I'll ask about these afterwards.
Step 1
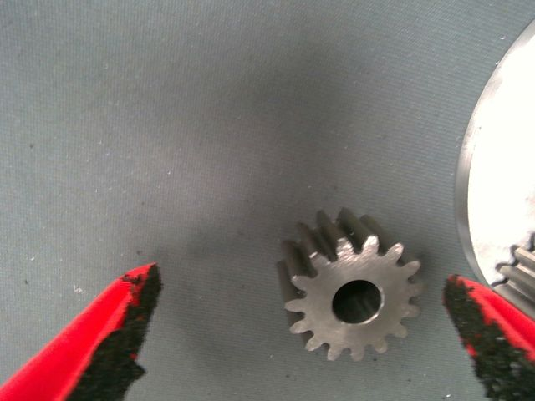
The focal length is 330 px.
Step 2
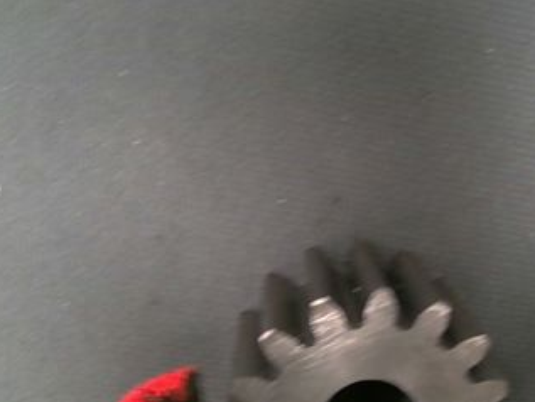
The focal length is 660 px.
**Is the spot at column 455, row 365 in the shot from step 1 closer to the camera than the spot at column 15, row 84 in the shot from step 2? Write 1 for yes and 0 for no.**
0

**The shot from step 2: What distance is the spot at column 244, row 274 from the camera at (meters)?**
Around 0.115 m

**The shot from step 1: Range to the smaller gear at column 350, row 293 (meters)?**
Around 0.109 m

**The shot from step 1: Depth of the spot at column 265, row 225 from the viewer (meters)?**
Around 0.114 m

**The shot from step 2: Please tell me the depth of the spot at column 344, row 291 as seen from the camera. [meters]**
Around 0.101 m

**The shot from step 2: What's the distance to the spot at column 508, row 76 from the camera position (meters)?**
Around 0.107 m

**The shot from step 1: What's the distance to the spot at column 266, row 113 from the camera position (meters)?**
Around 0.103 m

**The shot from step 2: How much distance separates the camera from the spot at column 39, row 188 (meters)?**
Around 0.113 m

